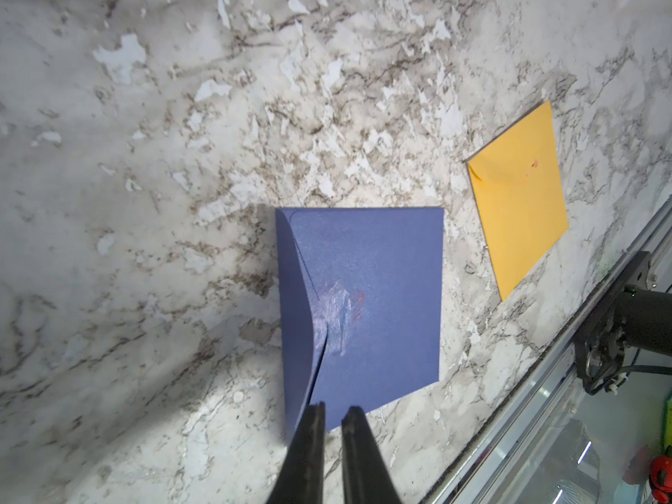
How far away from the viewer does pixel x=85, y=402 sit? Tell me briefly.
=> 9.6 centimeters from the camera.
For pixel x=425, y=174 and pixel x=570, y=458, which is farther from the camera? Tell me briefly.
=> The farther one is pixel x=570, y=458.
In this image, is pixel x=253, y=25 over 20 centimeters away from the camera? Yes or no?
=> no
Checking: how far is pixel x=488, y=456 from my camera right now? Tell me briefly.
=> It's about 22.9 centimeters away.
